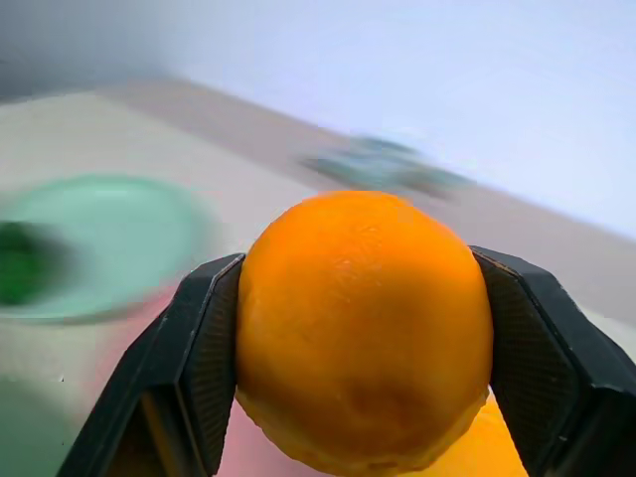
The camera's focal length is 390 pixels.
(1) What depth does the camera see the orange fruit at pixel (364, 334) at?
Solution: Maybe 7.0 centimetres.
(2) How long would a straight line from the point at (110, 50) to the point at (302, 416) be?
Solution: About 100.8 centimetres, straight-line.
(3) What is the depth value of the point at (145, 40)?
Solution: Depth: 82.5 centimetres.
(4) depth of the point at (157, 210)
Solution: Around 39.2 centimetres.
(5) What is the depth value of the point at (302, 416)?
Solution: About 7.2 centimetres.
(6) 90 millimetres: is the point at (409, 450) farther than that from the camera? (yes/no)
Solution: no
